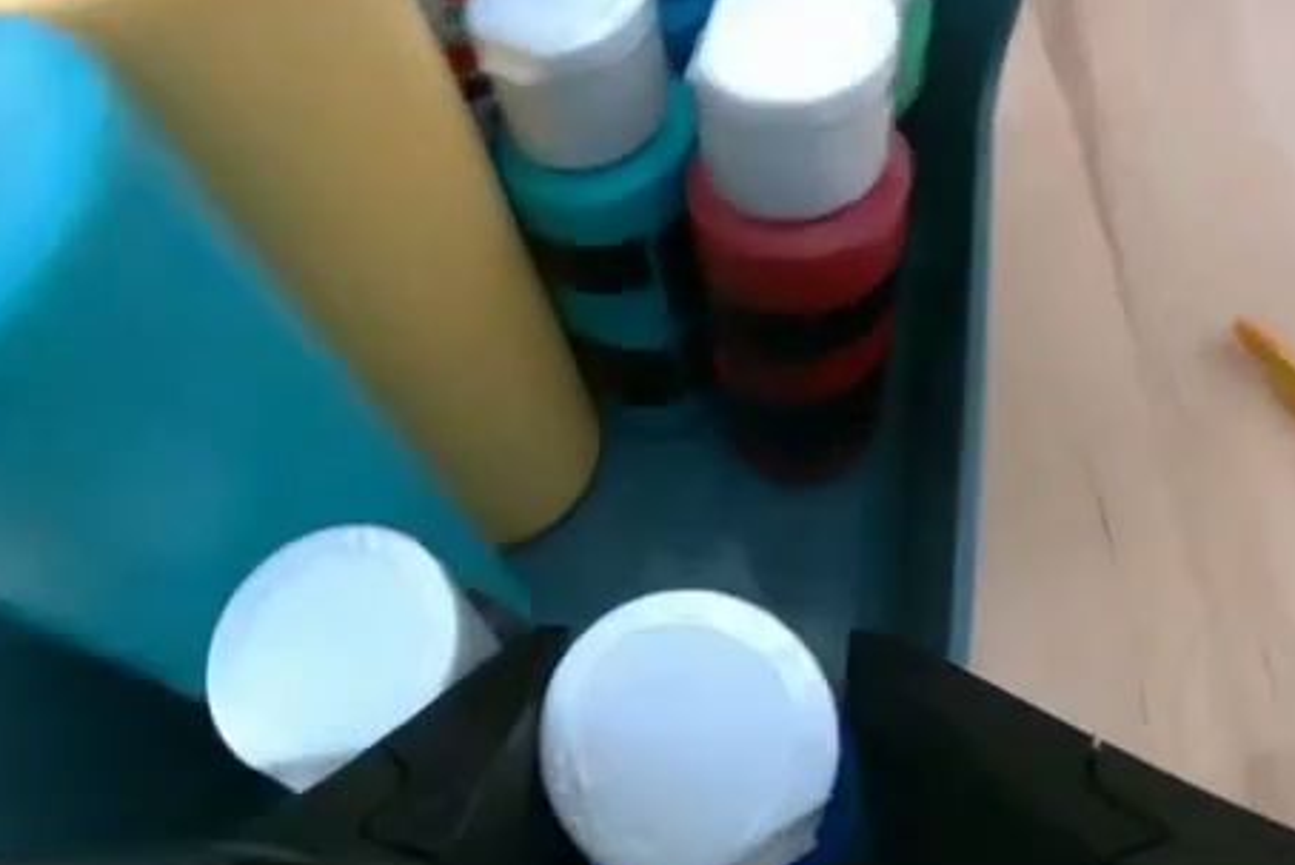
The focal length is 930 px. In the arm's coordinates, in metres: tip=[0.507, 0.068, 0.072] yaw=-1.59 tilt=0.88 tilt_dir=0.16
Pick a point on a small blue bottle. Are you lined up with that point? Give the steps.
Small blue bottle: at (688, 743)
Where the gripper would land if lowered vertically: (714, 678)
Offset right in the picture ≈ 0.000 m
Offset up in the picture ≈ -0.015 m
Picture right, in the arm's axes = (cos(yaw), sin(yaw)) = (cos(-1.59), sin(-1.59)) = (-0.019, -1.000)
Picture up, in the arm's axes = (-sin(yaw), cos(yaw)) = (1.000, -0.019)
Move = offset right * picture right + offset up * picture up = 0.000 * (-0.019, -1.000) + (-0.015) * (1.000, -0.019) = (-0.015, 0.000) m
Target = tip + move = (0.507, 0.068) + (-0.015, 0.000) = (0.492, 0.068) m
Distance to move = sqrt((-0.015)^2 + 0.000^2) = 0.015 m
Lined up (within 0.02 m)? 0.015 < 0.02, so yes
